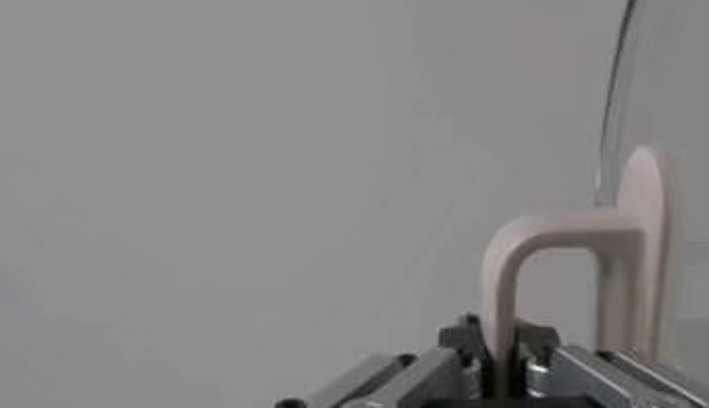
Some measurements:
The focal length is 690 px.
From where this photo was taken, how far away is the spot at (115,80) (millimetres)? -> 618 mm
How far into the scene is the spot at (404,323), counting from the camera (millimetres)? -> 623 mm
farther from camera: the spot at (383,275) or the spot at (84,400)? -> the spot at (84,400)
